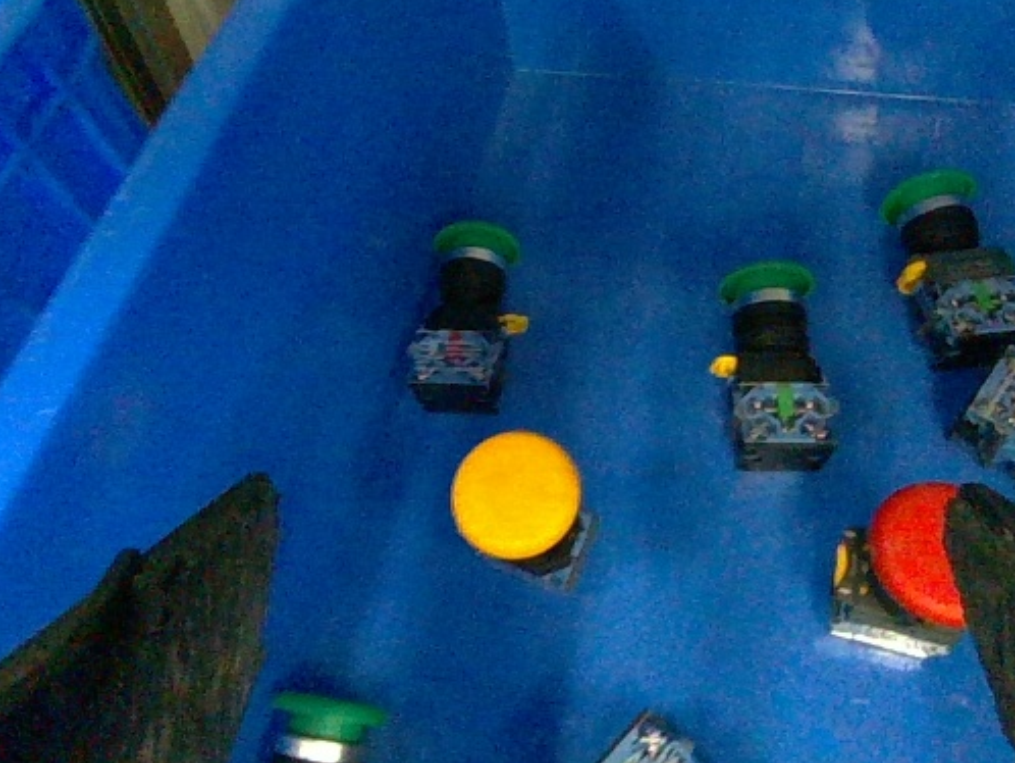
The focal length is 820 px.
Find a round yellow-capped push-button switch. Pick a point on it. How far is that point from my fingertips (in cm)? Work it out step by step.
Where the fingertips would meet: at (601, 492), depth ≈ 10.2 cm
Round yellow-capped push-button switch: at (514, 498), depth ≈ 24.1 cm
Ahead = object depth − fingertip depth = 24.1 − 10.2 = 13.9 cm
Right of the fingertips ≈ -1.4 cm
Down from the fingertips ≈ 3.1 cm
Total distance = √(ahead² + right² + down²) = √(13.9² + (-1.4)² + 3.1²) = 14.3 cm
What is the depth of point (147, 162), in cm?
20.4
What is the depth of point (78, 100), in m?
0.287
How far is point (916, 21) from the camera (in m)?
0.371
